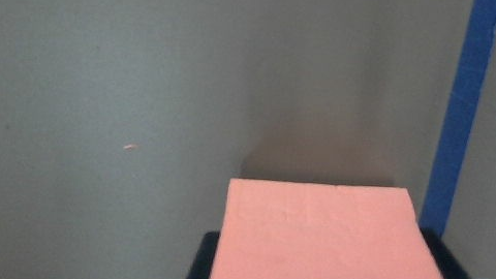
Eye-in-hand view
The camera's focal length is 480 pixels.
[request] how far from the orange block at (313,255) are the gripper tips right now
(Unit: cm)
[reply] 4.2
